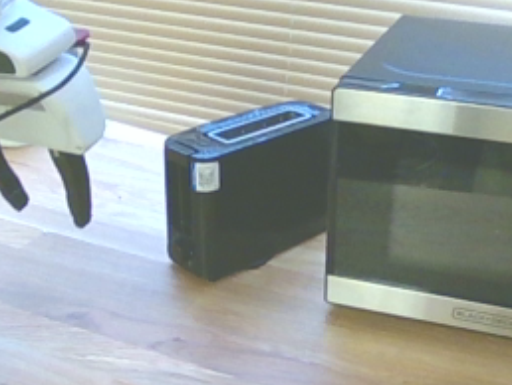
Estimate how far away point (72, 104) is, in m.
0.632
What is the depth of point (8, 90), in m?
0.655
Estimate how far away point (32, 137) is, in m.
0.677
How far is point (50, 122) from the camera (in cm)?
65.1
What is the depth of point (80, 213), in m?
0.735
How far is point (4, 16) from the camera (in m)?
0.621
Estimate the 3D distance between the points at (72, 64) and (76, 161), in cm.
9.9
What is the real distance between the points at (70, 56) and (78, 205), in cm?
14.7
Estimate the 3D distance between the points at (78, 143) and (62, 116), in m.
0.028
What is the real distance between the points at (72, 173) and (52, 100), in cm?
9.5
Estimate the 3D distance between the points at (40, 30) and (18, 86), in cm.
4.7
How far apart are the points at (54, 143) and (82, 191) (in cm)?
6.9
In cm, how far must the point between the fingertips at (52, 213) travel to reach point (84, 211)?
5.3
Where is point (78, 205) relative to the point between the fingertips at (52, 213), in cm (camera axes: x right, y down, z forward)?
3.8, -0.5, -4.6
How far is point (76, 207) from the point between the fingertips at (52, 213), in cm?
6.0
